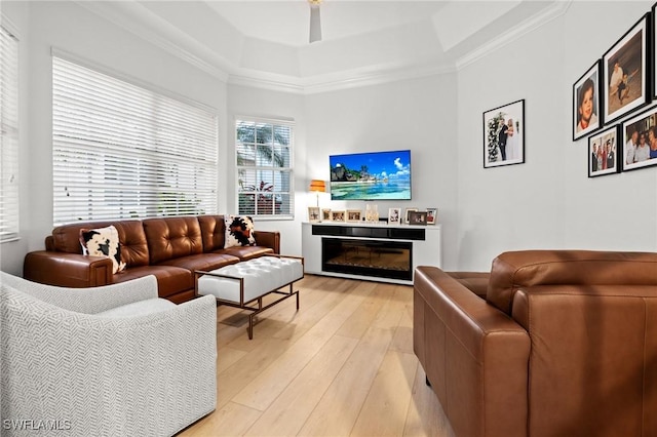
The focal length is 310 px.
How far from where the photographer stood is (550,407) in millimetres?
1007

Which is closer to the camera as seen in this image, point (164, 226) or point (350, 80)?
point (164, 226)

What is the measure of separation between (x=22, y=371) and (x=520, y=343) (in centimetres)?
172

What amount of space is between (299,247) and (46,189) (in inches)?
132

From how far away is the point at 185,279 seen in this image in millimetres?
2840

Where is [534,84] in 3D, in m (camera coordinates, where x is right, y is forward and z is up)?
(2.17, 3.24, 1.41)

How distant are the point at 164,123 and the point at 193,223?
130 cm

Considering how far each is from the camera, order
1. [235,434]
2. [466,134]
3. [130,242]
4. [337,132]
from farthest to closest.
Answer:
[337,132]
[466,134]
[130,242]
[235,434]

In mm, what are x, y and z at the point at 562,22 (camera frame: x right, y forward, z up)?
(2219, 2914, 1868)

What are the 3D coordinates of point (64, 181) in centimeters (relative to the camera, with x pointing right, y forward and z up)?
(-246, 285, 35)

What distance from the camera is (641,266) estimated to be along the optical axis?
104 cm

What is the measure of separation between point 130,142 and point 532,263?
3.92 metres

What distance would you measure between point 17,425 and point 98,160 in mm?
2718

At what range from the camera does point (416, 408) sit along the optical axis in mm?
1638

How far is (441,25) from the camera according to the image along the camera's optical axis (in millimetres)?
3781

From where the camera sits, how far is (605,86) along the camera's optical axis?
7.13ft

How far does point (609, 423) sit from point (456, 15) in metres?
4.04

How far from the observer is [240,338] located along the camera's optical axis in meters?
2.50

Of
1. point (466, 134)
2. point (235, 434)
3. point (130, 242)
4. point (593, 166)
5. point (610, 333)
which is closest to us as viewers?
point (610, 333)

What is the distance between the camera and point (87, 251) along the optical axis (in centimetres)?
255

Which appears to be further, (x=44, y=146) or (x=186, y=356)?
(x=44, y=146)

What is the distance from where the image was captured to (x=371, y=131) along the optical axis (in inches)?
189

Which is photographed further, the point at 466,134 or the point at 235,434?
the point at 466,134
